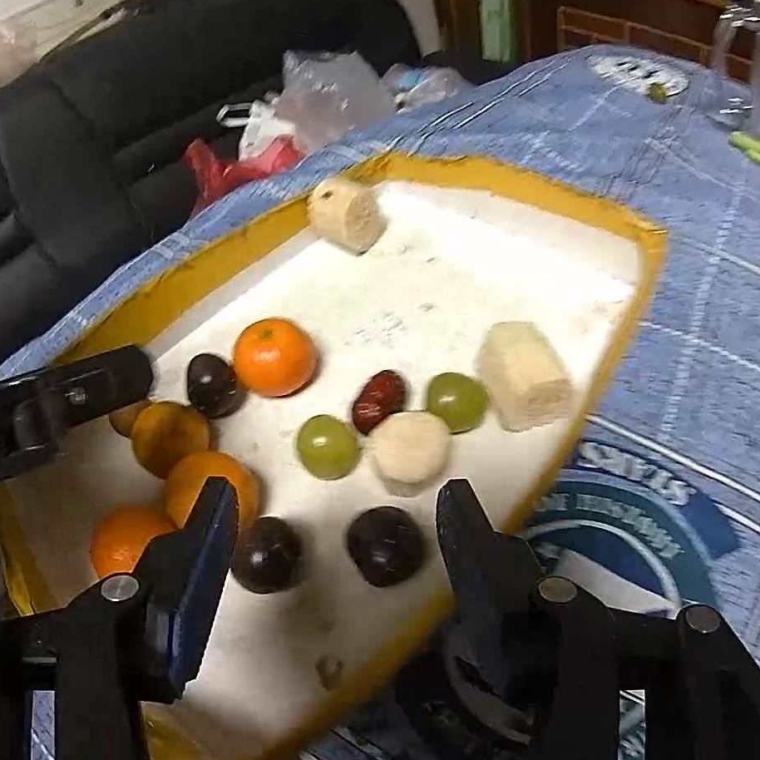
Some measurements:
[INFO] required jaw opening for the dark fruit at (385, 543): 0.023 m.
[INFO] estimated width of the green fruit at (325, 441): 0.022 m.
[INFO] nearer item, the green fruit at (325, 441) vs the tray: The green fruit.
